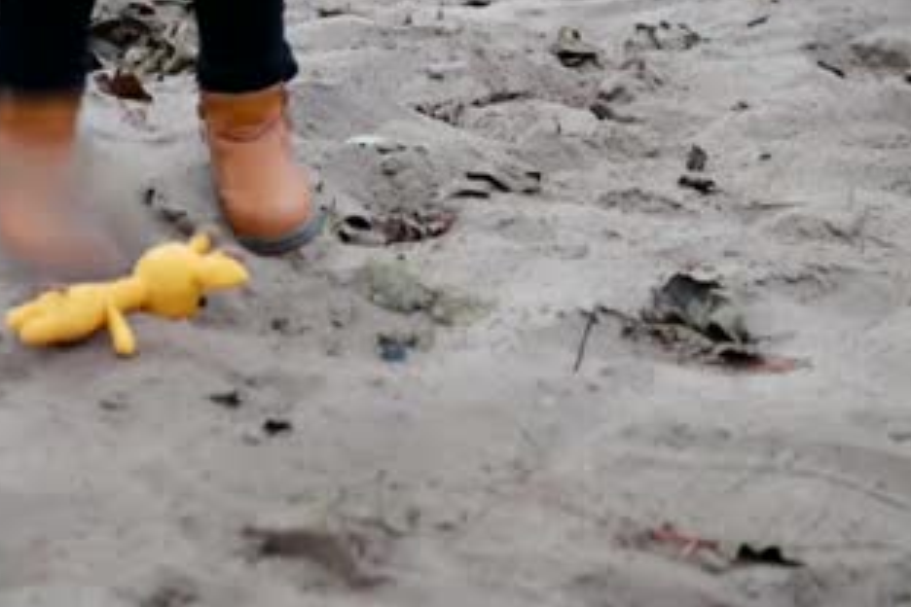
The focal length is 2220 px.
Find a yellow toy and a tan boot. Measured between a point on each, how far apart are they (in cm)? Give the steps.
Yellow toy: pixel (135, 293), depth ≈ 161.3 cm
Tan boot: pixel (42, 185), depth ≈ 169.5 cm
Offset across the image ≈ 11.0 cm
Depth offset = 169.5 - 161.3 = 8.2 cm
Straight-line distance = sqrt(offset across the image^2 + depth offset^2) = sqrt(11.0^2 + 8.2^2) = 13.7 cm
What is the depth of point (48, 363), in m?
1.565
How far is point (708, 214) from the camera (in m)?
1.886
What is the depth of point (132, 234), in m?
1.738
